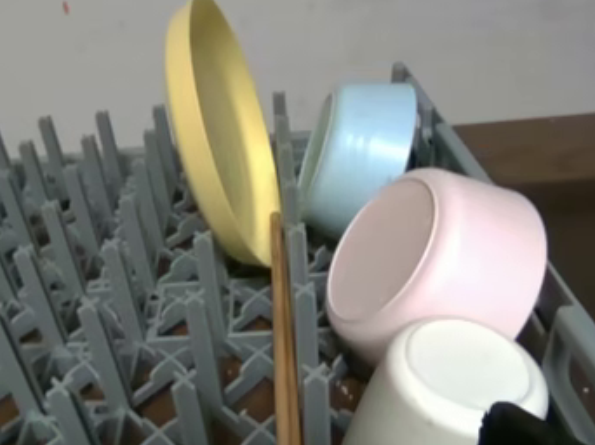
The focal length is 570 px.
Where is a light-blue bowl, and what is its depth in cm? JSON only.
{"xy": [362, 138], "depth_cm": 34.0}
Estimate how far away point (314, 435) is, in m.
0.240
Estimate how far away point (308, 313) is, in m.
0.278
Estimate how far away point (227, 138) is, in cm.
40.6
